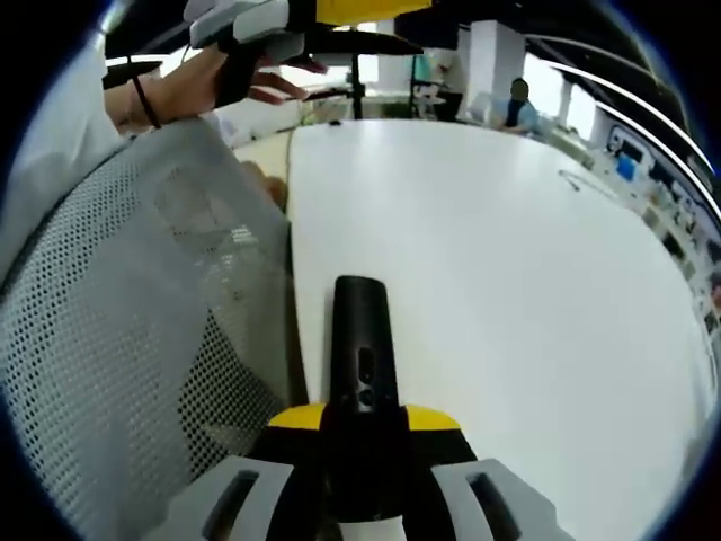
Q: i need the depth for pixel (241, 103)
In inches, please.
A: 98.3
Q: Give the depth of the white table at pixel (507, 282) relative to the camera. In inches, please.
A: 7.2
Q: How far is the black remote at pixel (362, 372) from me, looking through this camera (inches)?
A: 4.6
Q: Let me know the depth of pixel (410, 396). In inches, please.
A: 5.1
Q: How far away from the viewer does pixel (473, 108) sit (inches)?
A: 85.2
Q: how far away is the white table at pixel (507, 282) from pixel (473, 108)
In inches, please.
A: 131.8
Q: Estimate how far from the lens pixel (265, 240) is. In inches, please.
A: 8.2
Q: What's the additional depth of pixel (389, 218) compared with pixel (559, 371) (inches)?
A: 4.5
